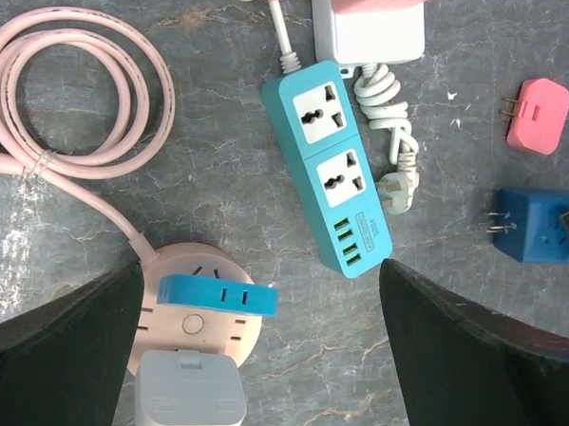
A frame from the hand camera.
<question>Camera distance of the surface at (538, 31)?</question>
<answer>About 39.5 cm.</answer>
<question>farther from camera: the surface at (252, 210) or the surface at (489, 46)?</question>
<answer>The surface at (489, 46).</answer>
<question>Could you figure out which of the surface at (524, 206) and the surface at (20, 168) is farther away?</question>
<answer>The surface at (524, 206).</answer>
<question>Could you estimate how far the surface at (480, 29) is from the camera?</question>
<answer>About 36.6 cm.</answer>
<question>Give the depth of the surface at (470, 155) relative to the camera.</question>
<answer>About 38.8 cm.</answer>
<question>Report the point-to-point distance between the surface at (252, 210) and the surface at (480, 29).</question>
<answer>About 25.8 cm.</answer>
